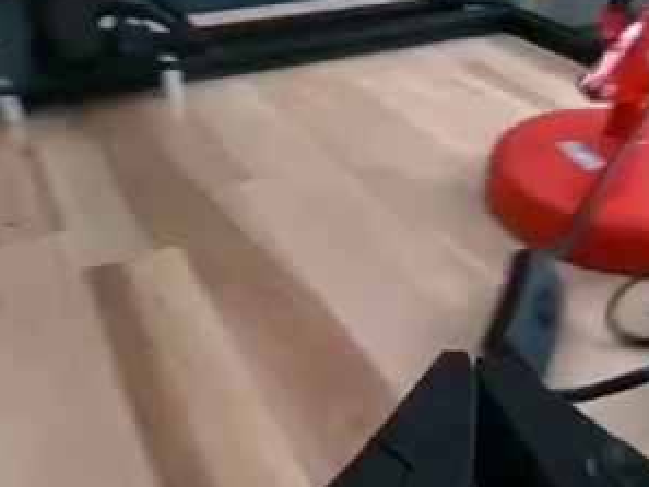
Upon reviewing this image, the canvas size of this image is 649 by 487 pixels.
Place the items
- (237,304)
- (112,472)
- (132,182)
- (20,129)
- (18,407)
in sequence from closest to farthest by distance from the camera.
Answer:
1. (112,472)
2. (18,407)
3. (237,304)
4. (132,182)
5. (20,129)

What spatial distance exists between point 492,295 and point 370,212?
92 mm

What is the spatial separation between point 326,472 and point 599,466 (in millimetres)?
177

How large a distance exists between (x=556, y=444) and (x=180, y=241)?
302 mm

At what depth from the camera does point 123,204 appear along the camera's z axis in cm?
39.3

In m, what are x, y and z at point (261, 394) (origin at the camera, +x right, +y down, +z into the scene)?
(-0.022, 0.055, 0.265)

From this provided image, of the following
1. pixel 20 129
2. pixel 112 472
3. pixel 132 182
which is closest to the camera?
pixel 112 472

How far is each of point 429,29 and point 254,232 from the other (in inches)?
13.29

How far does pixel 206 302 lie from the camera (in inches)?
12.37

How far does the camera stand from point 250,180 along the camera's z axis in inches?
16.24

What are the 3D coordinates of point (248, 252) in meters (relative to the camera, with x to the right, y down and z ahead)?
(-0.035, 0.004, 0.347)

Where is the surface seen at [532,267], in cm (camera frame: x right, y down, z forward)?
(8.2, 0.9, 27.2)

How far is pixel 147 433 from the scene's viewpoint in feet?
0.825

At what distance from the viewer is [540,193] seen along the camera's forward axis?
0.334m

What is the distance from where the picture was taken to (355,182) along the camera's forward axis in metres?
0.406

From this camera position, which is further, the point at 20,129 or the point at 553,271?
the point at 20,129

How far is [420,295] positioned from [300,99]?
0.245 meters

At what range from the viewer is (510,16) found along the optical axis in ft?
2.101

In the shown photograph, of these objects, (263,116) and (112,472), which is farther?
(263,116)

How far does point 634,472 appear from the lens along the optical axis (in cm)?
6.4

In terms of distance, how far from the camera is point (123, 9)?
536 millimetres

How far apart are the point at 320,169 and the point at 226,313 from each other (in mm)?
140

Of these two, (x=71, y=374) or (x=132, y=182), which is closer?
(x=71, y=374)
